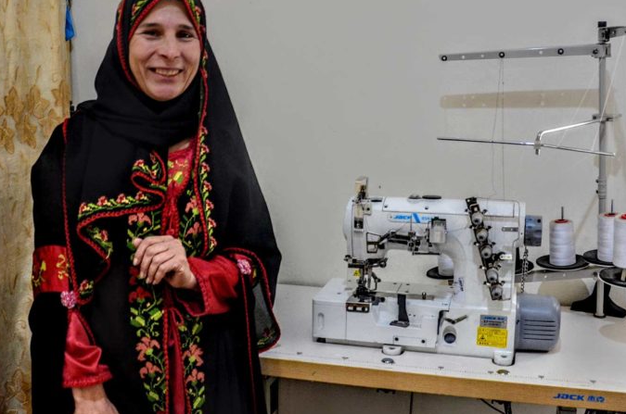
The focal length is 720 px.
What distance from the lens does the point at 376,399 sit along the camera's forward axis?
7.16 feet

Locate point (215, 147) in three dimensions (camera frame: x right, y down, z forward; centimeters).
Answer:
(-19, -11, 138)

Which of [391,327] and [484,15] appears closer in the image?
[391,327]

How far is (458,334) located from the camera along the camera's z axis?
5.12ft

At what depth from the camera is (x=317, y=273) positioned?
6.96ft

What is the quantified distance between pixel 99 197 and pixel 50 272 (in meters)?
0.17

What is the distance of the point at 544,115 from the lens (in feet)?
6.21

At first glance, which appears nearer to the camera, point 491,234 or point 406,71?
point 491,234

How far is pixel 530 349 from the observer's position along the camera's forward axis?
1.59 metres

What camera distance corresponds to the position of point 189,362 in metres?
1.39

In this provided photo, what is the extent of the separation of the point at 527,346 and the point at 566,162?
569 mm

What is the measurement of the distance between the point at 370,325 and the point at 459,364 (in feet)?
0.69

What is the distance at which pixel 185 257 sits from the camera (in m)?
1.32

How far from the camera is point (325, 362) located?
1543 millimetres

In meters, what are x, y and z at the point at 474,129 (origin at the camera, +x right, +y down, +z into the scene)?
(0.44, -0.21, 1.94)

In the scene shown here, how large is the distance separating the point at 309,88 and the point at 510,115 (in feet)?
1.82

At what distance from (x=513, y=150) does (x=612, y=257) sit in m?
0.40

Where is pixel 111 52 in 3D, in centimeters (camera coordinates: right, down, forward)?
(-37, -28, 132)

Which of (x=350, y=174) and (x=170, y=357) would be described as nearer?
(x=170, y=357)

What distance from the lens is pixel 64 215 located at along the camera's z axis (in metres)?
1.32

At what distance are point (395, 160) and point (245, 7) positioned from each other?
23.7 inches
